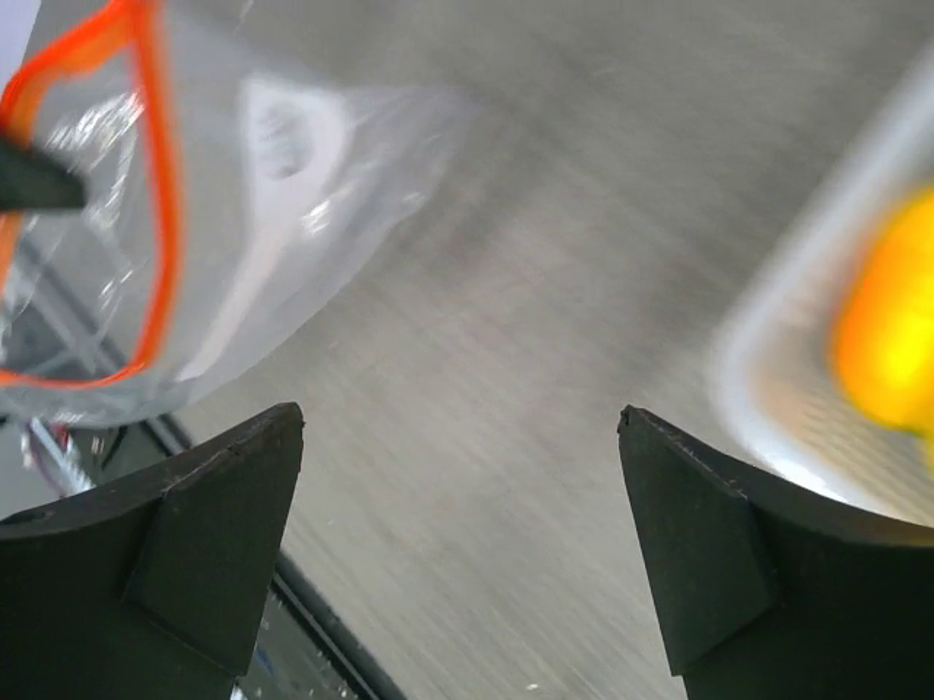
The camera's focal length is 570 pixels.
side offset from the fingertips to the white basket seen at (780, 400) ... Right by 6.9 in.
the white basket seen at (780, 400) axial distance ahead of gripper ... 3.9 in.
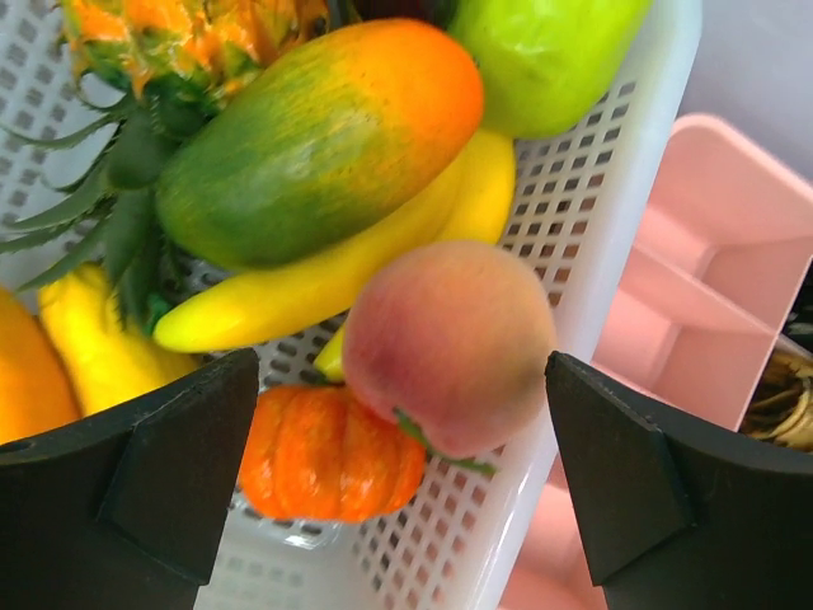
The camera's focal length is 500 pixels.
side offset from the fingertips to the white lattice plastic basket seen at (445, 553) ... Right by 0.7 in.
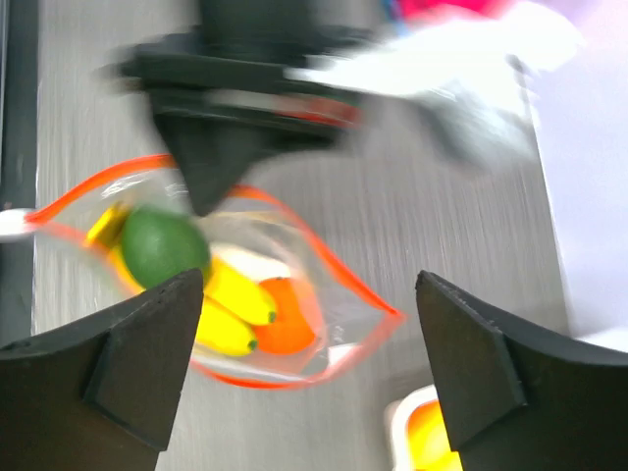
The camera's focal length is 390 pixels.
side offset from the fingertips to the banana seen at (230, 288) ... Left by 2.8 in.
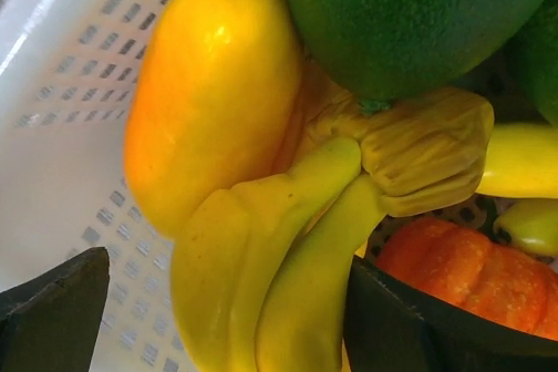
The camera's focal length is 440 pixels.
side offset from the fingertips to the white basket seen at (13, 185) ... Left by 2.6 in.
